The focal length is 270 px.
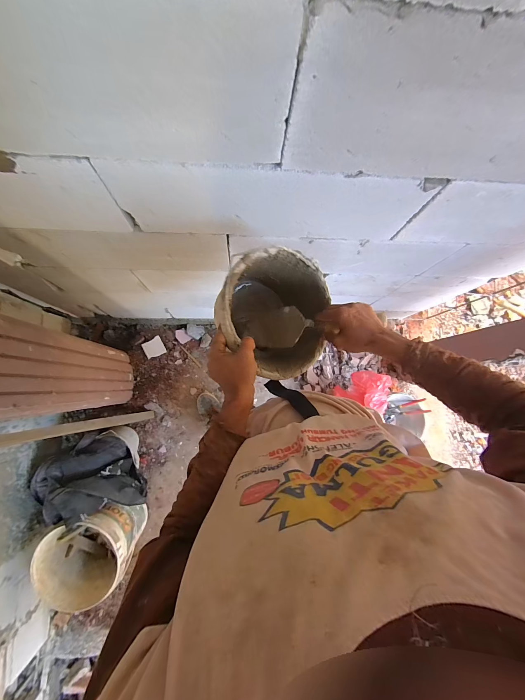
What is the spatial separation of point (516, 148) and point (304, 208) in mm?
325

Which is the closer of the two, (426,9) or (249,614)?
(249,614)

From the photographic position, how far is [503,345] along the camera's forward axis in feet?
3.422

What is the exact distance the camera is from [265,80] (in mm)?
317

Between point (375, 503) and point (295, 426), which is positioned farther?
point (295, 426)

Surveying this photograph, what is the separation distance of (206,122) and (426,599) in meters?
0.522

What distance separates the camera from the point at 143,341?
137.3 centimetres

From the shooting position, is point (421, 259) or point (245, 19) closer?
point (245, 19)

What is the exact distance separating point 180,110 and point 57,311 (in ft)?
4.119

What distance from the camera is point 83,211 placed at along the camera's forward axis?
552 millimetres

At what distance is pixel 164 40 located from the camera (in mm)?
282

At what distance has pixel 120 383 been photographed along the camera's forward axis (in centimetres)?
121.0

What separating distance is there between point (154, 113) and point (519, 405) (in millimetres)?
600

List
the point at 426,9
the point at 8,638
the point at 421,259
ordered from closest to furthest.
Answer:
the point at 426,9, the point at 421,259, the point at 8,638

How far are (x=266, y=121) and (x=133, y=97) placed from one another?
167 millimetres

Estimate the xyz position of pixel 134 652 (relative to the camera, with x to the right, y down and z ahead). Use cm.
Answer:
(-9.1, 21.4, 19.3)

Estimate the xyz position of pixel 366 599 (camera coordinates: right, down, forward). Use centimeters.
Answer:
(6.0, 14.4, 15.7)

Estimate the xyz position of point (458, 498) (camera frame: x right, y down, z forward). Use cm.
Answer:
(15.4, 11.6, 21.4)

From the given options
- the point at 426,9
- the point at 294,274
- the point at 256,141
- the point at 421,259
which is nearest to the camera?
the point at 426,9

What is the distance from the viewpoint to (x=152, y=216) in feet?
1.877

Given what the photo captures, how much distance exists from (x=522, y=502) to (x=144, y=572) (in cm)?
35.2

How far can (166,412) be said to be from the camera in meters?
1.354

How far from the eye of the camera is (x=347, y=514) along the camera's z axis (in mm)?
227
